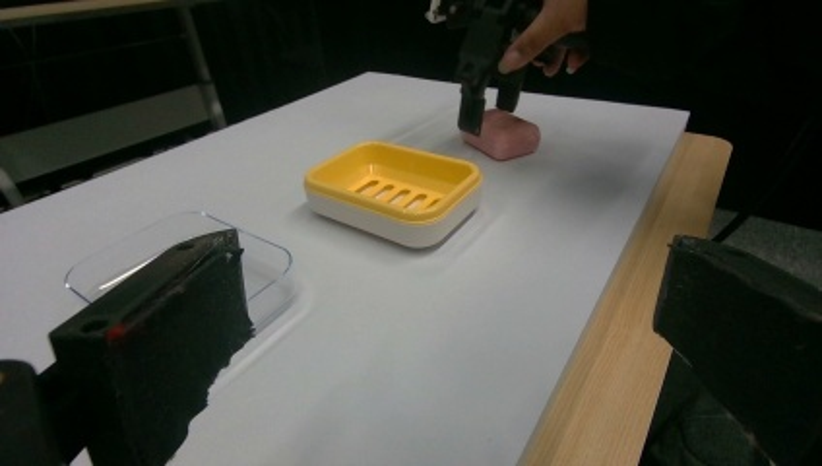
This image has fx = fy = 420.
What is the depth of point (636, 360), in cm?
22.9
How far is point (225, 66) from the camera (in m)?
1.801
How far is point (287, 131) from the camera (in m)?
0.537
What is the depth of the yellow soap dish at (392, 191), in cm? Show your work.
True size ≈ 13.8 cm
Edges: (307, 174), (472, 211)
Apparent size = √((472 − 307)² + (211 − 174)²) = 169 px
Depth = focal length × true size / apparent size = 420 × 13.8 / 169 = 34.3 cm
